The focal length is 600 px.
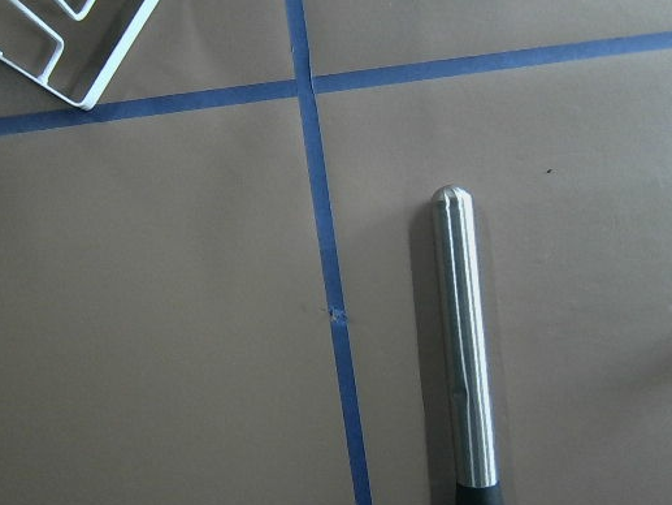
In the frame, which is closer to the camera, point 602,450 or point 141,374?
point 141,374

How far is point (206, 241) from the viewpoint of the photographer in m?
0.347

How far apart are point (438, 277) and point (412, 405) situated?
79 millimetres

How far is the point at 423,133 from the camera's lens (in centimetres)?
35.3

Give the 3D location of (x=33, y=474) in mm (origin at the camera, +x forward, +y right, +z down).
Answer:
(346, -176, 129)

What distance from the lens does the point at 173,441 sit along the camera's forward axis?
352 millimetres

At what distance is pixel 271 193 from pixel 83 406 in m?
0.164

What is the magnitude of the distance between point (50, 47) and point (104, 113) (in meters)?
0.045

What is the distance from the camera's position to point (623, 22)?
358 mm

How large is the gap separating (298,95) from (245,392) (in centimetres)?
17.5

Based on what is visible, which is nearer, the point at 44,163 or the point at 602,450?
the point at 44,163

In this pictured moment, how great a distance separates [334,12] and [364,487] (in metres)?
0.278

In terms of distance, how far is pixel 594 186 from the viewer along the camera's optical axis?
363 millimetres

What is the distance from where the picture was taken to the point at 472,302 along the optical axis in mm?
346

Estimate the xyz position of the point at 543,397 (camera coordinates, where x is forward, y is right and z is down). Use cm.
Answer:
(36.8, 12.6, 8.8)

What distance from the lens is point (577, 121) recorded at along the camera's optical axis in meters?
0.359

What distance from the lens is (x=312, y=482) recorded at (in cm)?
36.0

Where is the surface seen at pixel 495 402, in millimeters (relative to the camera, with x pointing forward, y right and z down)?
(366, 97, 91)

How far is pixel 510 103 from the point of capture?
0.356 m

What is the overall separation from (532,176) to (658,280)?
0.102 m
